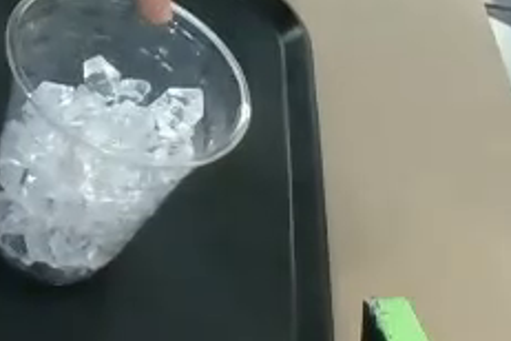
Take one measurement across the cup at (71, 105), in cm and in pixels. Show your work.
Actual size ≈ 8.2 cm
Edges: (7, 36), (160, 202)
Size in the image = √((160 - 7)² + (202 - 36)²) = 226 px
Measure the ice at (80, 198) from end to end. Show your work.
Actual size ≈ 9.0 cm
Edges: (53, 280), (121, 76)
Size in the image = √((121 - 53)² + (280 - 76)²) = 215 px
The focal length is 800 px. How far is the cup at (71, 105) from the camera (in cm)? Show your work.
Depth = focal length · actual size / size in the image = 800 · 8.2 / 226 = 29.0 cm
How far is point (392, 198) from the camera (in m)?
0.461
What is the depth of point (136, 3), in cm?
30.4
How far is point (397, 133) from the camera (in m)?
0.502
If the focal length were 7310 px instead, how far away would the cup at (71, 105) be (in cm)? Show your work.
Depth = focal length · actual size / size in the image = 7310 · 8.2 / 226 = 265.2 cm
